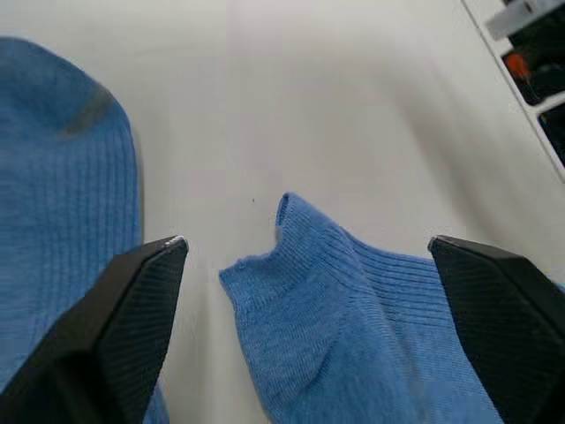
farther one between pixel (86,268) and pixel (364,260):
pixel (364,260)
3D distance between pixel (34,170) and pixel (148,306):
88 millimeters
distance from camera to pixel (34,170):
124 millimeters
direct distance pixel (364,260)–pixel (314,213):
30 millimeters
far object pixel (314,213) vs pixel (148,306):
pixel (314,213)
pixel (81,216) depth value:
123 millimeters
